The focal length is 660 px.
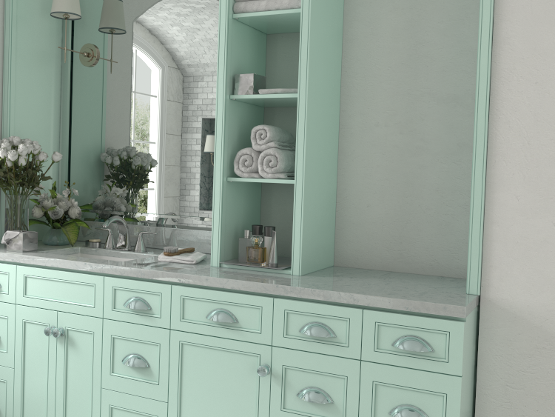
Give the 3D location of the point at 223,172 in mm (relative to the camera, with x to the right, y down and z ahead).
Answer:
(-270, -179, 3289)

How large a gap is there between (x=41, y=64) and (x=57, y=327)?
67.4 inches

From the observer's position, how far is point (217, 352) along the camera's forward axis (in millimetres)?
3002

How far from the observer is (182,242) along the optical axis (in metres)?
3.90

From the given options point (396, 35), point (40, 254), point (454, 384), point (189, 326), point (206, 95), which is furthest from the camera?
point (206, 95)

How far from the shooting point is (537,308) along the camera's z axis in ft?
8.81

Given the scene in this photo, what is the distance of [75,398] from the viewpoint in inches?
133

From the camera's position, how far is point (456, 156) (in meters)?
3.21

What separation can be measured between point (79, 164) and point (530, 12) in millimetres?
2849

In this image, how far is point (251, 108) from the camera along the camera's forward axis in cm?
353

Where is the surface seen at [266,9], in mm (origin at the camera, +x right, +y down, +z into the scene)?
(-56, -973, 3203)

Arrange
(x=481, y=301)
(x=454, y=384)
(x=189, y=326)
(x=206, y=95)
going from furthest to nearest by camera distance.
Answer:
(x=206, y=95) > (x=189, y=326) > (x=481, y=301) > (x=454, y=384)

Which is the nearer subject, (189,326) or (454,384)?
(454,384)

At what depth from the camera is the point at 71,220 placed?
4001 mm

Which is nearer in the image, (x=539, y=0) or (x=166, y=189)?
(x=539, y=0)

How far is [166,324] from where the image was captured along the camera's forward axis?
3112 millimetres

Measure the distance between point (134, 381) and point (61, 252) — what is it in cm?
102

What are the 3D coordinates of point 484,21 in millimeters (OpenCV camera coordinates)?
(859, -778, 2718)

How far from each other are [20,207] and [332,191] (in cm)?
179

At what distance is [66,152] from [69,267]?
1179mm

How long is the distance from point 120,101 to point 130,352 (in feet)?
5.39

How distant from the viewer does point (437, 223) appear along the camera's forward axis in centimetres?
326

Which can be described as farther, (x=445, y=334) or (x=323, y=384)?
(x=323, y=384)
